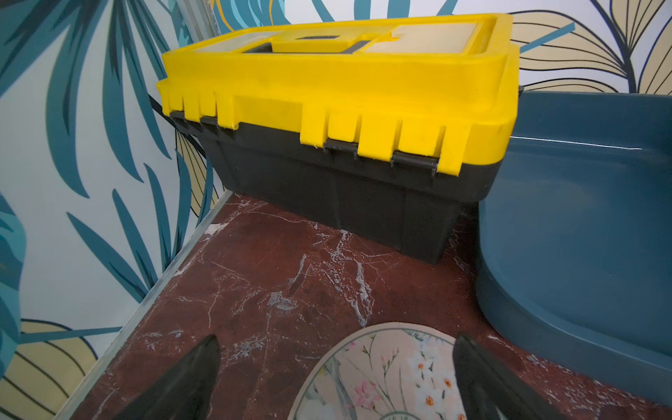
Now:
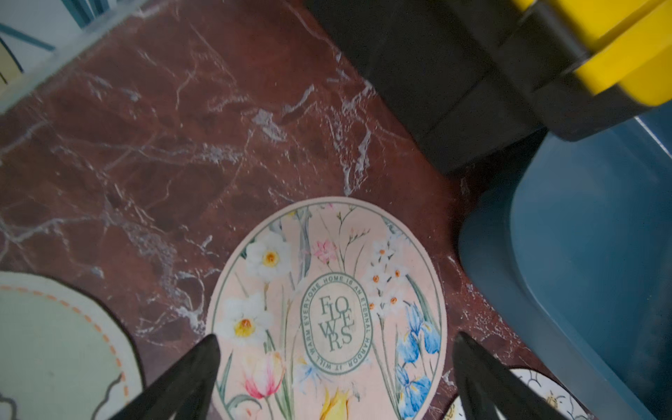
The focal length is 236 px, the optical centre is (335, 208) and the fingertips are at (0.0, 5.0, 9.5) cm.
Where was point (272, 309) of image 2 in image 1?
out of view
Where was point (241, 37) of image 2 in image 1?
[246, 250]
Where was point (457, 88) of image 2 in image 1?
[395, 205]
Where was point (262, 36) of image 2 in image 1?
[260, 242]
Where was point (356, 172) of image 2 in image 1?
[363, 301]
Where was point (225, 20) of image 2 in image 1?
[234, 245]
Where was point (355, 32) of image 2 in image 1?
[318, 207]
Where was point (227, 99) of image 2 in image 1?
[245, 299]
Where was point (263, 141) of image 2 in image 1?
[280, 316]
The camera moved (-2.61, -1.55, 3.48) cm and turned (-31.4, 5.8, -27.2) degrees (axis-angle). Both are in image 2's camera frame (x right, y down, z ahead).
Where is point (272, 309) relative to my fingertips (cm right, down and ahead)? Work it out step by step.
Same point in image 1: out of view, so can't triangulate
Estimated depth: about 16.8 cm
Right of the camera: about -4.5 cm
Down from the camera: about 6.7 cm
Offset = (right, down, depth) - fingertips = (-4.5, 6.7, 16.8) - (0.0, 5.0, 9.5) = (-4.5, 1.7, 7.3) cm
Between the fingers? no
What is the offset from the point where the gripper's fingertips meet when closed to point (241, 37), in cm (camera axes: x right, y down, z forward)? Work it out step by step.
Same point in image 1: (246, 250)
Lens distortion: small, but non-square pixels can throw off triangulation
Estimated depth: about 21.1 cm
Right of the camera: about -8.4 cm
Down from the camera: about -14.4 cm
Offset = (right, down, depth) - fingertips = (-8.4, -14.4, 21.1) - (0.0, 5.0, 9.5) = (-8.4, -19.4, 11.6) cm
Between the fingers? no
